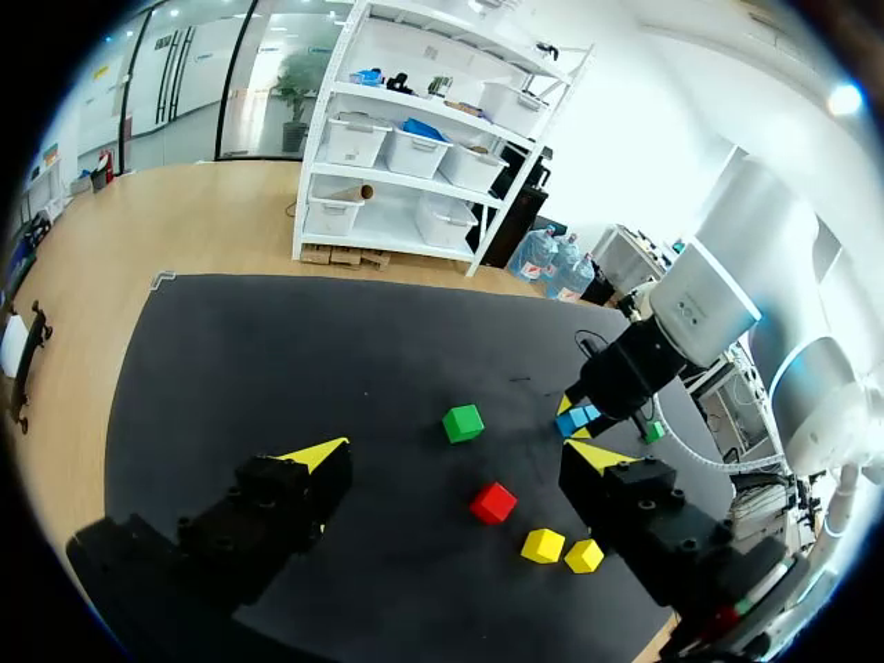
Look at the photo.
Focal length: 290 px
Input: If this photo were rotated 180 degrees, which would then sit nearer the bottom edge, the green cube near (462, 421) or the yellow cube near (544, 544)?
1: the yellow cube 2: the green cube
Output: 2
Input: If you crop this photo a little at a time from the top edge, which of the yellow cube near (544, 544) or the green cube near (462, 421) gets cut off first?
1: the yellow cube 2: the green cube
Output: 2
